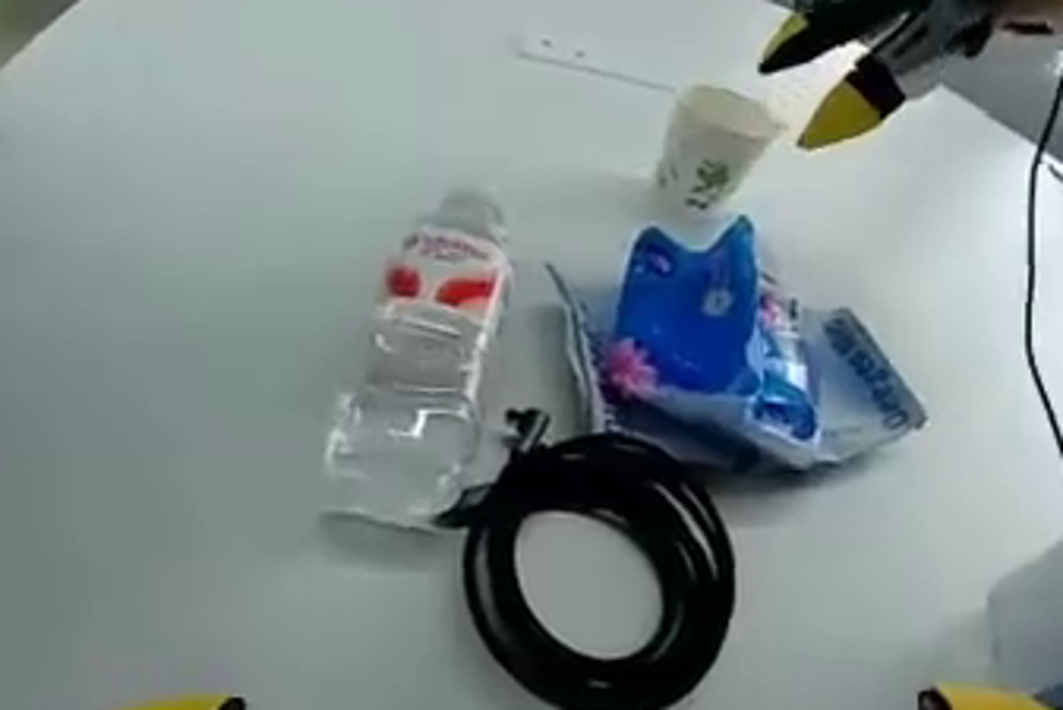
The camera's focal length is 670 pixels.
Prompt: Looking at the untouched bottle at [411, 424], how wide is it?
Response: 45 mm

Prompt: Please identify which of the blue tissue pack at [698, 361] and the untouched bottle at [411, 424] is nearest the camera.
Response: the untouched bottle

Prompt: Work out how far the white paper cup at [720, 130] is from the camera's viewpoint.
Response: 377 mm

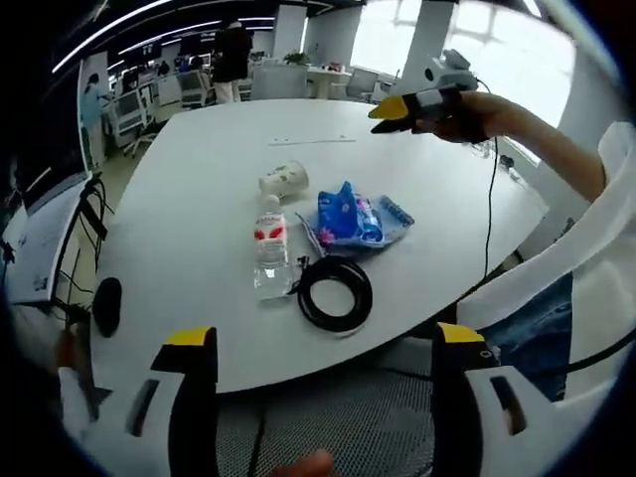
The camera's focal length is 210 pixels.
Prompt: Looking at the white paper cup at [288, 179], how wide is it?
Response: 56 mm

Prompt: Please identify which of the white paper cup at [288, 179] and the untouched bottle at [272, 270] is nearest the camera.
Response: the untouched bottle

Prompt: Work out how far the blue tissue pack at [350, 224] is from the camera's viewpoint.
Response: 349 mm

